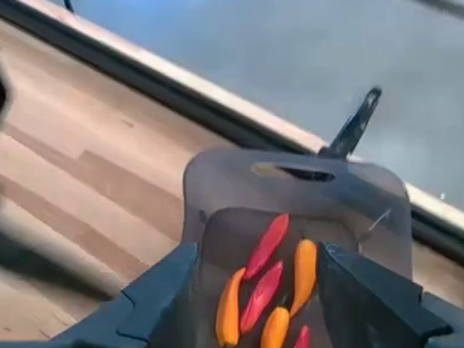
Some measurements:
**Question:** If the orange pepper at pixel [227, 329] and the yellow-orange pepper at pixel [305, 249] were packed in a box in reverse order from how the photo shows them, which side would the yellow-orange pepper at pixel [305, 249] be on, left or right?
**Answer:** left

**Question:** If the arm must approach the yellow-orange pepper at pixel [305, 249] from the side without crossing over the orange pepper at pixel [227, 329] in the image, should it come from the left or right?
**Answer:** right

